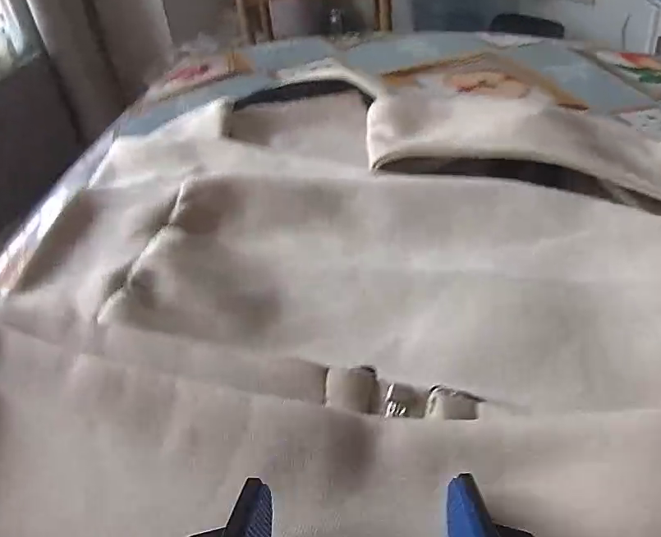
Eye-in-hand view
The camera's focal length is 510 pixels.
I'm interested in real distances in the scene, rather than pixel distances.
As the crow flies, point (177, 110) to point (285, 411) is 34.0 cm.
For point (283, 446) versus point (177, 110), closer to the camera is point (283, 446).
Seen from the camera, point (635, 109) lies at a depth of 34.8 cm.
